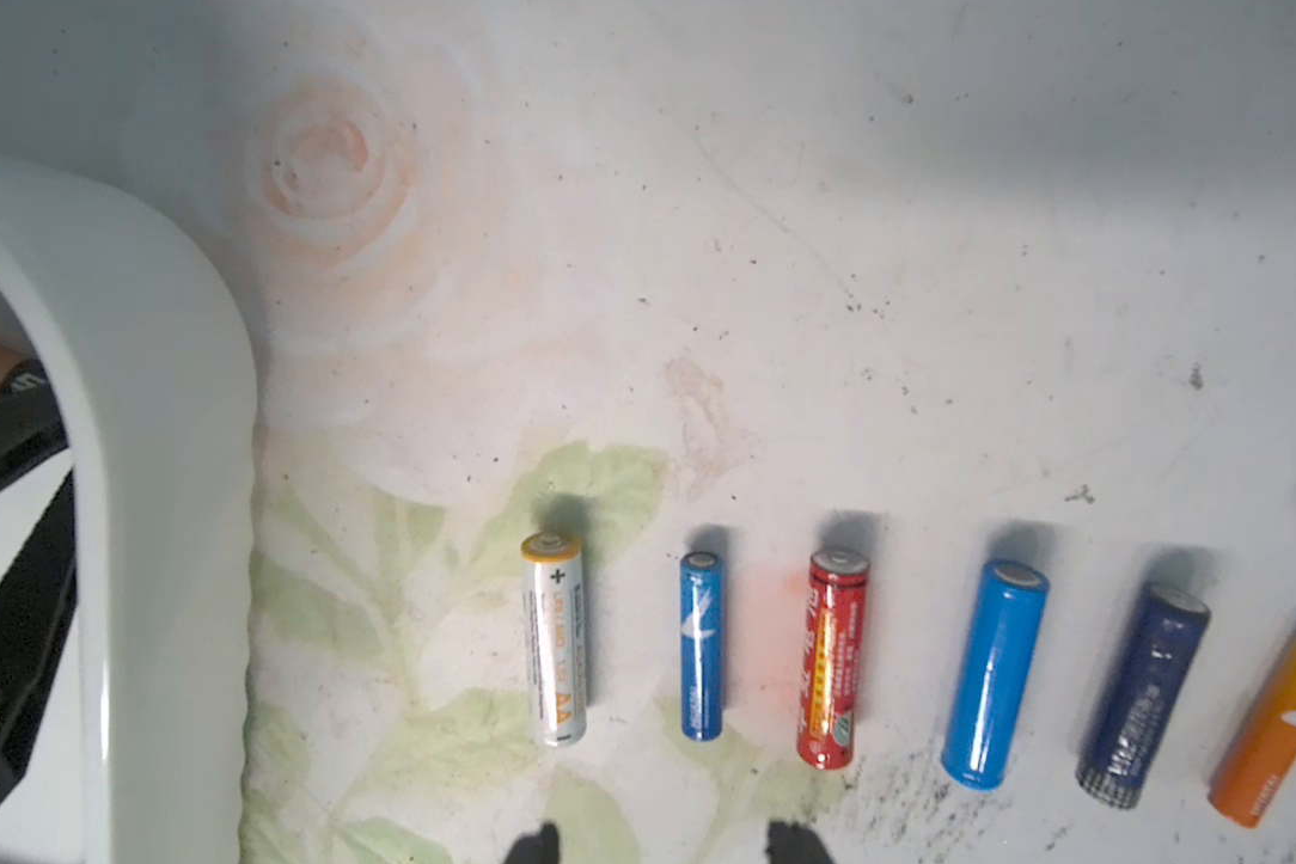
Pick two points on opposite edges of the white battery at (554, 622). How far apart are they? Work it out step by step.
Actual size ≈ 5.0 cm
Opposite edges: (551, 533), (560, 745)
Apparent size = √((560 − 551)² + (745 − 533)²) = 212 px
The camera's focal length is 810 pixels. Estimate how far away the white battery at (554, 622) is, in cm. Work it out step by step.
Depth = focal length × actual size / apparent size = 810 × 5.0 / 212 = 19.1 cm
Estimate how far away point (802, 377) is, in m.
0.181
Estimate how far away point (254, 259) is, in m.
0.191
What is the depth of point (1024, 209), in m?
0.167
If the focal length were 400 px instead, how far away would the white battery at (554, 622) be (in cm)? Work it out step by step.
Depth = focal length × actual size / apparent size = 400 × 5.0 / 212 = 9.4 cm
